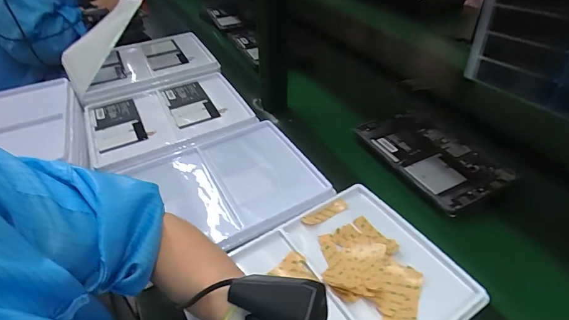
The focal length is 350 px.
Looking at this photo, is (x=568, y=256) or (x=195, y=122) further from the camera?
(x=195, y=122)

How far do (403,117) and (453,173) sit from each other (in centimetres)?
18.0

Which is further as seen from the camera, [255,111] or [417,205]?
[255,111]

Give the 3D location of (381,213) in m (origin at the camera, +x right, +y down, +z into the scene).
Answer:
(0.149, 0.082, 0.533)

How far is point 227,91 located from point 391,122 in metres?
0.39

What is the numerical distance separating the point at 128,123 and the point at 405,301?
2.101 feet

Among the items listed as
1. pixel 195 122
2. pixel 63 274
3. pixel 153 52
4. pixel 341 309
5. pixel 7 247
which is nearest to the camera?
pixel 7 247

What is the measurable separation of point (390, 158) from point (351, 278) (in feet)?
0.83

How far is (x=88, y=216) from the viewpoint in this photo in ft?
1.00

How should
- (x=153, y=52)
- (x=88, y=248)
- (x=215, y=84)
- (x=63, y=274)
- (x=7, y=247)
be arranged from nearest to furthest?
(x=7, y=247) < (x=63, y=274) < (x=88, y=248) < (x=215, y=84) < (x=153, y=52)

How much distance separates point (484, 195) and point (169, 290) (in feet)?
1.61

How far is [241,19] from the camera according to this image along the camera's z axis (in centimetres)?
129.9

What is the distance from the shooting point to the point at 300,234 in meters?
0.52

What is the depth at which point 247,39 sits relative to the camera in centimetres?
111.1

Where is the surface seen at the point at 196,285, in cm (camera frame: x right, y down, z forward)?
(-8.1, 11.6, 32.4)

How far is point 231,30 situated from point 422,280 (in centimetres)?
105.6

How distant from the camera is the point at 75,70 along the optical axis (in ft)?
2.74

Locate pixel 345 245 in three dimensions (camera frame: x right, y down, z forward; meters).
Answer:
(0.086, 0.121, 0.496)

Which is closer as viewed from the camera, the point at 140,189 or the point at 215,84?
the point at 140,189

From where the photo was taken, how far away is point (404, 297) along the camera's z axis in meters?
0.44

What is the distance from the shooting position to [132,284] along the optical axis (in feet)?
1.14

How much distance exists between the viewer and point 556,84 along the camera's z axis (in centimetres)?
26.2

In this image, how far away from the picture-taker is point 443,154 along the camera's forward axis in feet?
2.08
